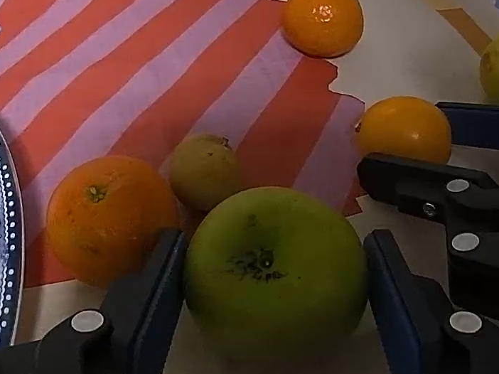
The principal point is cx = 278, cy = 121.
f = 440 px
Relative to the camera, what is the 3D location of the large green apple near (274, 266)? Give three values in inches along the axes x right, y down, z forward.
0.0, 1.2, 3.8
